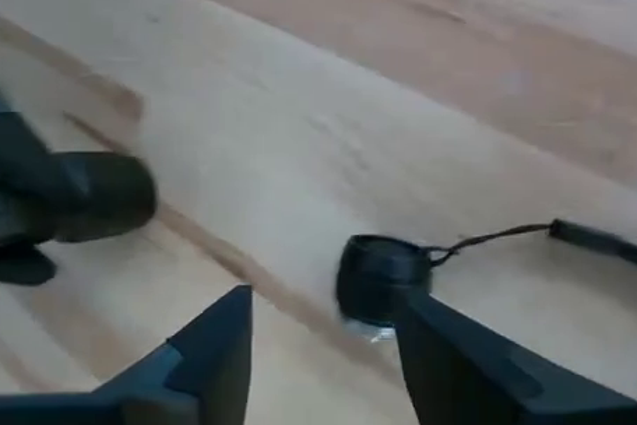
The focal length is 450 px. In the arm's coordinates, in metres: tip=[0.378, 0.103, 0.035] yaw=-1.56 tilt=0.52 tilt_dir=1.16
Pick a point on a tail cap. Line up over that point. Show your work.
Tail cap: at (377, 285)
Going straight down, the gripper lands at: (381, 270)
Offset right in the image ≈ -0.001 m
Offset up in the image ≈ -0.006 m
Image right, in the arm's axes = (cos(yaw), sin(yaw)) = (cos(-1.56), sin(-1.56)) = (0.011, -1.000)
Image up, in the arm's axes = (-sin(yaw), cos(yaw)) = (1.000, 0.011)
Move = offset right × image right + offset up × image up = -0.001 × (0.011, -1.000) + (-0.006) × (1.000, 0.011) = (-0.006, 0.001) m
New position = tip + move = (0.378, 0.103) + (-0.006, 0.001) = (0.372, 0.104) m
Length of the move = √((-0.006)² + 0.001²) = 0.006 m
Lined up already (within 0.02 m)? 0.006 < 0.02, so yes
